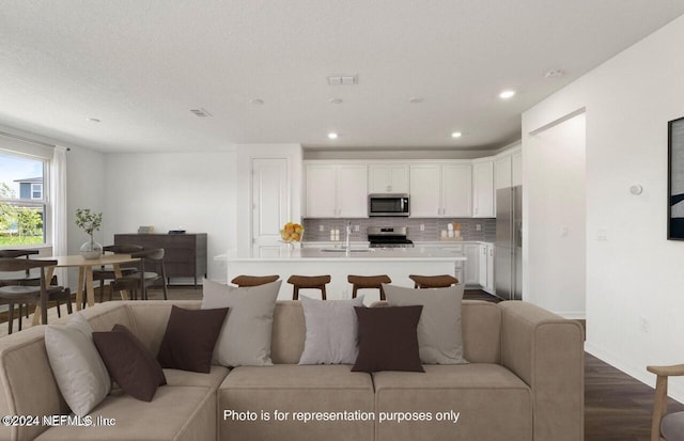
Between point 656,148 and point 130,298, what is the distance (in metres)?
6.17

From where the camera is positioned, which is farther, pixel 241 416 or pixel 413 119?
pixel 413 119

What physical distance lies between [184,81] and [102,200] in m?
5.33

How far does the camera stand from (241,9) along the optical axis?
8.34ft

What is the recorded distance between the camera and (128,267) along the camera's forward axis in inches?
248

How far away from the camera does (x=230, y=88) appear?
13.2 feet

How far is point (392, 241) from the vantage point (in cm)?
728

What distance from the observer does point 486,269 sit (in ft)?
22.0

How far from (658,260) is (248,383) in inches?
122

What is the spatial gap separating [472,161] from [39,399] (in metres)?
6.95

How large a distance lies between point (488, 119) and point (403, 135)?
1.40m

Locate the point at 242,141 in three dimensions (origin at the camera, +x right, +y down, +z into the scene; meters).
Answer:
(-1.74, -1.38, 6.65)

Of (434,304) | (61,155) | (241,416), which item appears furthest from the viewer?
(61,155)

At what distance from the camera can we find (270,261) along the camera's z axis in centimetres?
409

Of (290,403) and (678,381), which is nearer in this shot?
(290,403)

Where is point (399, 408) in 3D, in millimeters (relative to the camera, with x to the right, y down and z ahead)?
(288, 949, 1927)

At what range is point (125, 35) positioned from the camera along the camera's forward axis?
2.89 meters

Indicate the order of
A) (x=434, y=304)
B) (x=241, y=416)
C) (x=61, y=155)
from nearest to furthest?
1. (x=241, y=416)
2. (x=434, y=304)
3. (x=61, y=155)

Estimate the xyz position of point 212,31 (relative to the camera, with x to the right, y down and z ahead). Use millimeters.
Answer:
(-963, -1403, 2834)

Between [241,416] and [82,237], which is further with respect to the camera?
[82,237]

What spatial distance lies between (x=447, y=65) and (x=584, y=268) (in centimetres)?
329

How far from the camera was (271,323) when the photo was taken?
95.6 inches

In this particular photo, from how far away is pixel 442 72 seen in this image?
3.63 m
